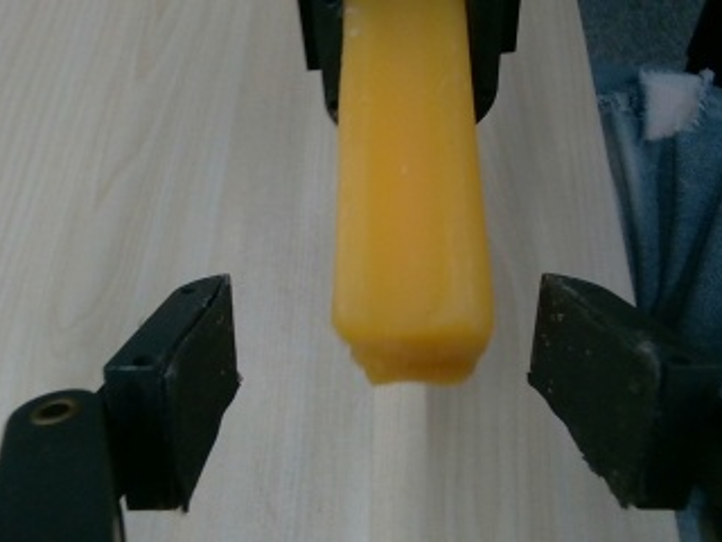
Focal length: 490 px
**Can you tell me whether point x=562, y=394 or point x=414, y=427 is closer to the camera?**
Point x=562, y=394

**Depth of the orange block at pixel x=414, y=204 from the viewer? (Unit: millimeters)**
About 102 millimeters

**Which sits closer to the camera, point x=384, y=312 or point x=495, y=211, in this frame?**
Point x=384, y=312

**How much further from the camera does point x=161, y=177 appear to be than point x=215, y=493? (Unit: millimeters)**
About 65 millimeters

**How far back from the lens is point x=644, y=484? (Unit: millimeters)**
About 74 millimeters

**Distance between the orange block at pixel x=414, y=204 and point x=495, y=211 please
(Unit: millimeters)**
About 145 millimeters

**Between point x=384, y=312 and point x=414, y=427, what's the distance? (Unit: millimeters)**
About 120 millimeters

